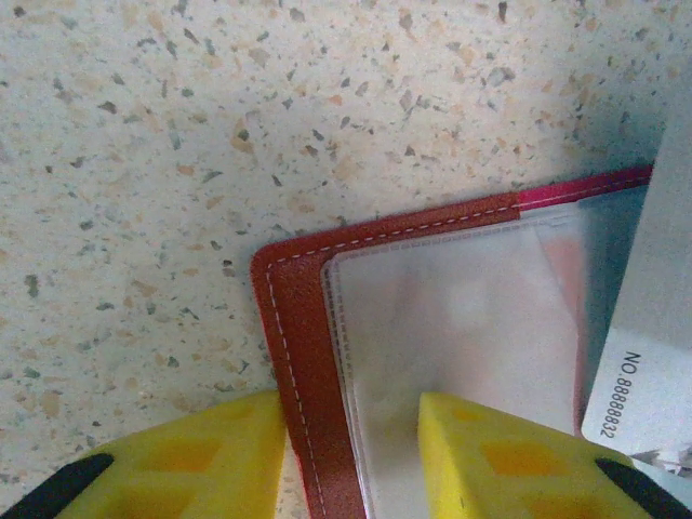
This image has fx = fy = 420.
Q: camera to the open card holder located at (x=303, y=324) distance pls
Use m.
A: 0.087 m, roughly.
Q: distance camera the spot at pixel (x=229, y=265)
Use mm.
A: 84 mm.
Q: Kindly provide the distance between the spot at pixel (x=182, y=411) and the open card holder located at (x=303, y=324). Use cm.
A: Somewhere around 3.2 cm.
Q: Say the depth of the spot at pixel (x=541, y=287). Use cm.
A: That's 9.6 cm.
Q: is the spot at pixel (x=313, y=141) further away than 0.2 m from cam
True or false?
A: false
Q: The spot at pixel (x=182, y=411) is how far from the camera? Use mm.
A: About 89 mm from the camera.
